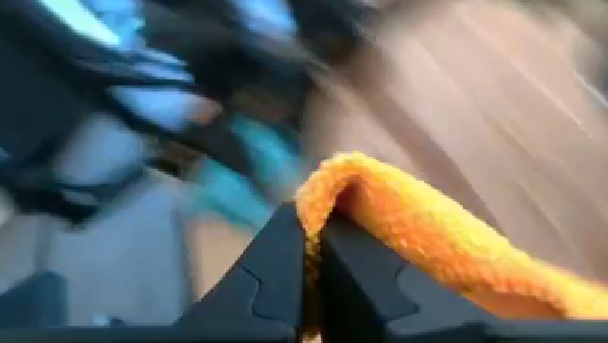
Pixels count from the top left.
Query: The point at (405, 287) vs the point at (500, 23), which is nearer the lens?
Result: The point at (405, 287)
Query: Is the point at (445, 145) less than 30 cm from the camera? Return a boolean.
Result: False
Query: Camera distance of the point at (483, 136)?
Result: 60.0 cm
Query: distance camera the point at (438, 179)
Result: 60.0 cm
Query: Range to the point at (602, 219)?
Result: 49.8 cm
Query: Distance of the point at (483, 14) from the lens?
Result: 69.3 cm
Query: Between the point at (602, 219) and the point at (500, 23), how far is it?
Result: 30.1 cm
